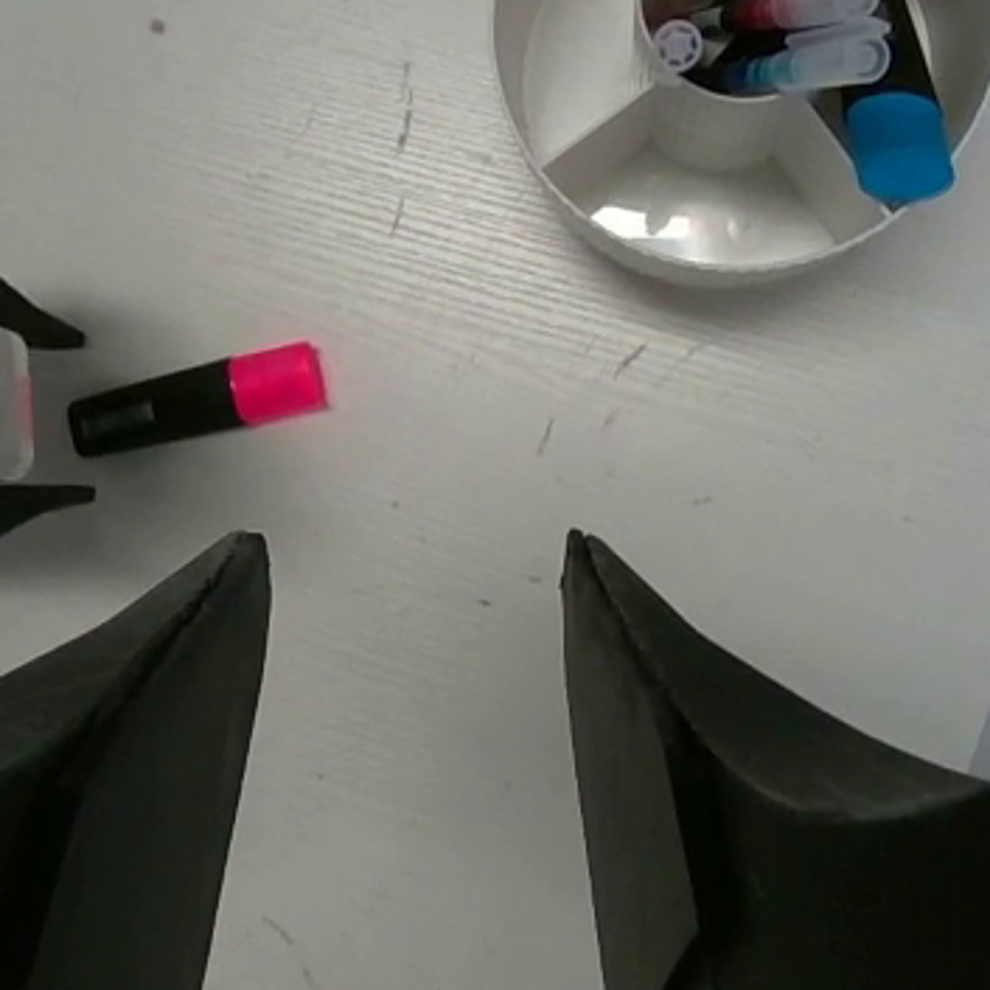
(1) Compared to 6 centimeters, is the blue cap wider?
Solution: Nope.
(2) What is the depth value of the blue cap, in cm?
Solution: 30.7 centimeters.
